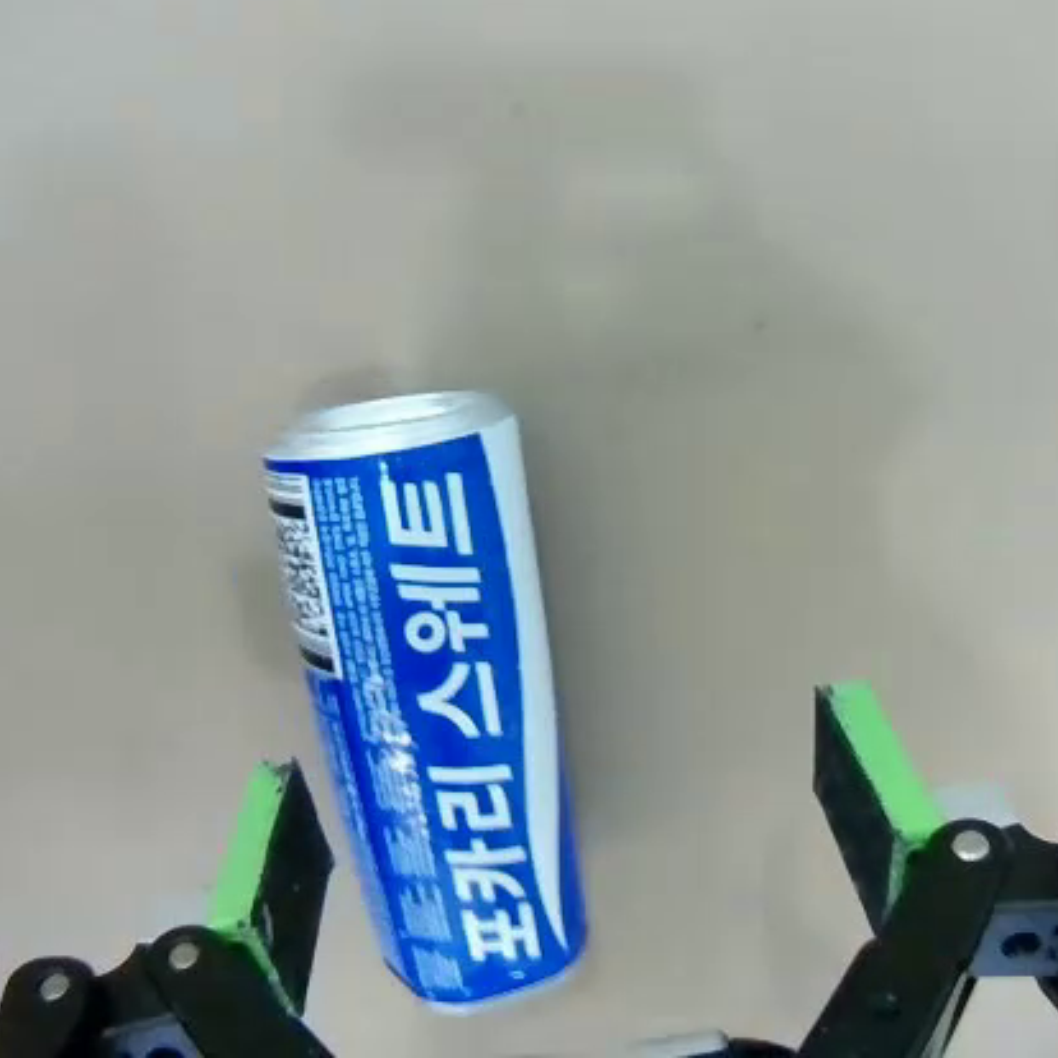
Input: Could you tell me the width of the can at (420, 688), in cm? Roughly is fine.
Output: 5 centimetres
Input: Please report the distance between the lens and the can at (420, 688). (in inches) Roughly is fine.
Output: 7 inches
